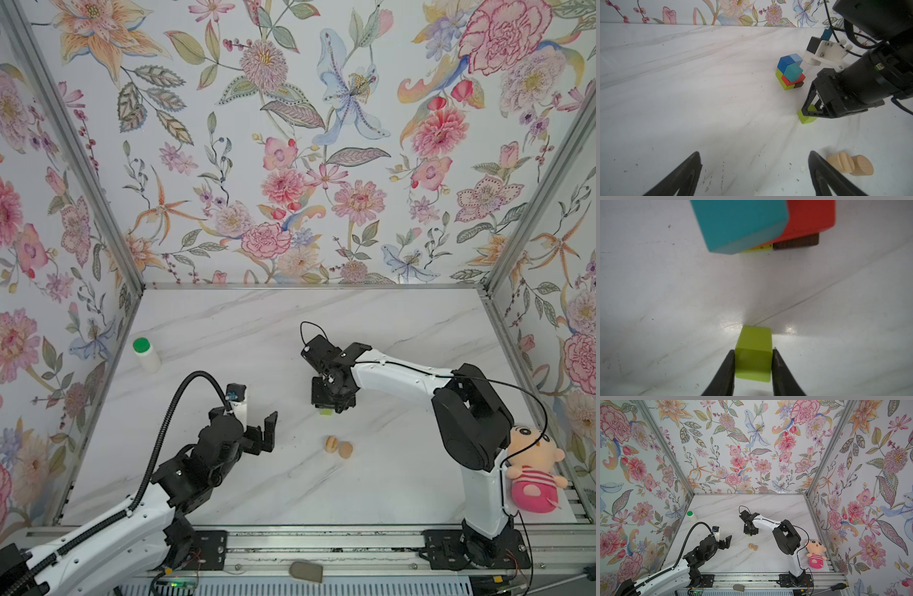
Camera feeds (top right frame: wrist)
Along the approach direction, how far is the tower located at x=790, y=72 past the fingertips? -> 20.7 cm
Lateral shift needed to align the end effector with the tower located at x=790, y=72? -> right: 9.2 cm
